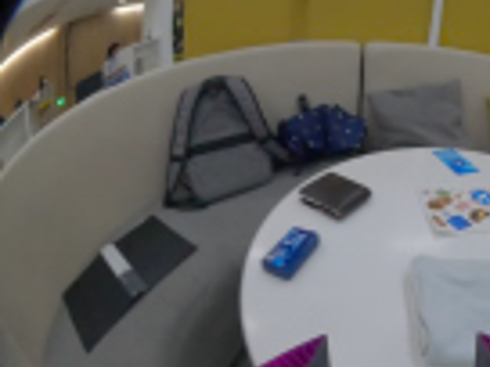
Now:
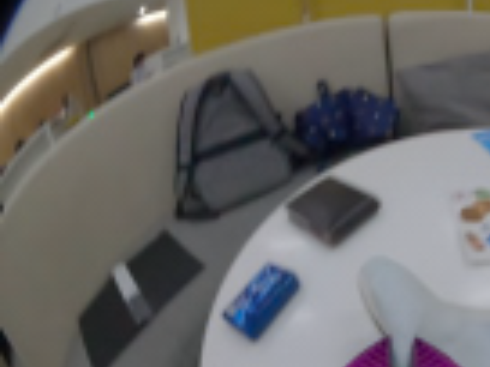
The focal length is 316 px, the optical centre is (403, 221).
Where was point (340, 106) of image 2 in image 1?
[319, 119]
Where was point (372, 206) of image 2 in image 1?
[365, 194]
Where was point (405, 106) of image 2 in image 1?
[372, 125]
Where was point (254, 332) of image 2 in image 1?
[288, 274]
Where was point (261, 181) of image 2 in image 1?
[246, 179]
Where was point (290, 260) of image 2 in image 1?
[310, 227]
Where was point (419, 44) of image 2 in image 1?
[390, 72]
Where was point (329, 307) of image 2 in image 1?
[343, 257]
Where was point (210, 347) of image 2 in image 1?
[249, 287]
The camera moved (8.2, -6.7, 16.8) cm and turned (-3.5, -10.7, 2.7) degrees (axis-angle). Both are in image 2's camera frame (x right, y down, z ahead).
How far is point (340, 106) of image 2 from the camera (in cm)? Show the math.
In image 1: (319, 119)
Lens distortion: too large to triangulate
Depth by eye ≈ 98.2 cm
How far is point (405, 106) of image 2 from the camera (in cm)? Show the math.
In image 1: (372, 125)
Lens distortion: too large to triangulate
Depth by eye ≈ 111.0 cm
